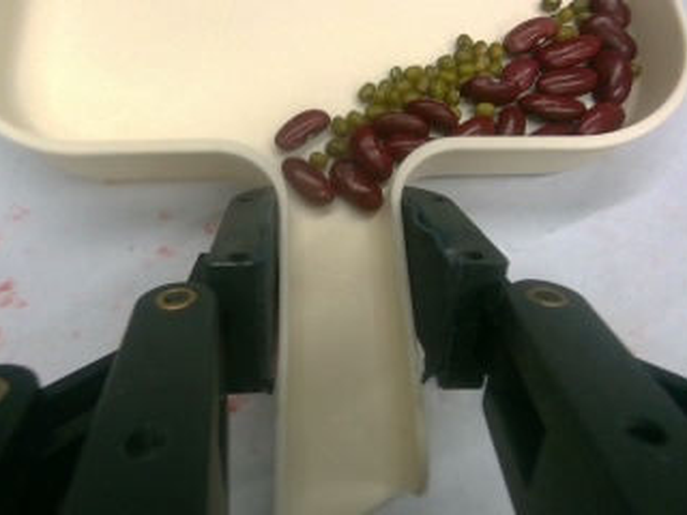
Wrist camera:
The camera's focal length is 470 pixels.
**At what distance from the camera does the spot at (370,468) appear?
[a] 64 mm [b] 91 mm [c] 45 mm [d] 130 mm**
[b] 91 mm

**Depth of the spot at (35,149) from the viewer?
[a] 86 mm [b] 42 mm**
[a] 86 mm

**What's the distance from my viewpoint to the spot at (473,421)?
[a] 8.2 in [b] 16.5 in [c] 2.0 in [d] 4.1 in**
[d] 4.1 in

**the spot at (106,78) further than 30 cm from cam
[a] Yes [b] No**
[b] No

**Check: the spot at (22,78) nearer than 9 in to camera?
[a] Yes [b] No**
[a] Yes

